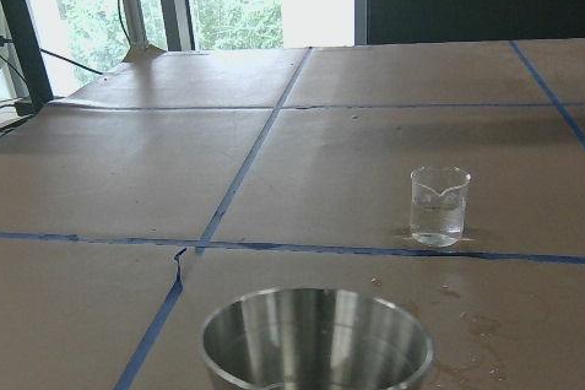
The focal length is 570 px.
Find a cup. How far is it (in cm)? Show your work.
Position in the image: (439, 211)
Edges: (411, 205), (465, 207)
Size in pixels = sqrt((465 - 411)^2 + (207 - 205)^2) = 54 px
Real size ≈ 4.5 cm
Depth = focal length * real size / size in pixels = 570 * 4.5 / 54 = 47.5 cm
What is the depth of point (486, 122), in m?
0.762
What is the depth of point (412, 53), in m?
1.096
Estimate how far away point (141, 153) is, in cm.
75.6
